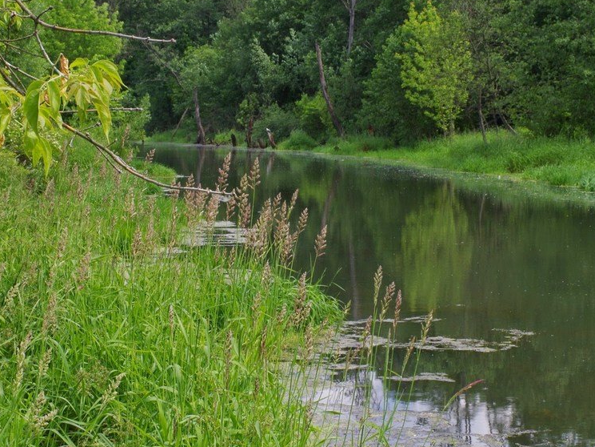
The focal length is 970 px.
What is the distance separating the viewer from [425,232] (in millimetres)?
16139

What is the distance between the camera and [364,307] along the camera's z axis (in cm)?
985

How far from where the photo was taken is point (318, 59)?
5144 cm

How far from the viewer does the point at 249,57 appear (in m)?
59.7

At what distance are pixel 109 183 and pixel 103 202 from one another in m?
3.50

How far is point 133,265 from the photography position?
583 centimetres

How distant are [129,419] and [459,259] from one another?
9.96m

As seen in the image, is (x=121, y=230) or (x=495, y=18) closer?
(x=121, y=230)

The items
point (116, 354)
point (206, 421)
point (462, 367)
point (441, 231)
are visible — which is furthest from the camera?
point (441, 231)

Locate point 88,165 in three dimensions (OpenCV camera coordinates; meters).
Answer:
(-3.71, -1.03, 17.14)

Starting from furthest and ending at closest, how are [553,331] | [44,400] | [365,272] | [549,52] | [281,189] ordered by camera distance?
[549,52], [281,189], [365,272], [553,331], [44,400]

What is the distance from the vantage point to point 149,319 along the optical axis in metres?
5.66

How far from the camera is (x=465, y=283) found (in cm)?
1156

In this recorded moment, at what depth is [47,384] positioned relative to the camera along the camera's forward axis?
495 centimetres

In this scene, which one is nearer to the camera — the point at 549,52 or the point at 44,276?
the point at 44,276

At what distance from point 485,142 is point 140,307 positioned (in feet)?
96.4

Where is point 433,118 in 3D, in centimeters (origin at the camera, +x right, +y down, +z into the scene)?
(571, -438, 4112)

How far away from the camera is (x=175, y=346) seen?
5.17 metres

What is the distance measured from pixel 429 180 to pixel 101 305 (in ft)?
76.0

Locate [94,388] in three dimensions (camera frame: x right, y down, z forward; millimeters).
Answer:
(-1059, 859, 5026)

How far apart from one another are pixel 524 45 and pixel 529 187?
11.7 metres

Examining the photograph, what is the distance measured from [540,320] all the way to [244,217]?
4.09 m

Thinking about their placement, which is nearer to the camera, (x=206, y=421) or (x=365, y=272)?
(x=206, y=421)
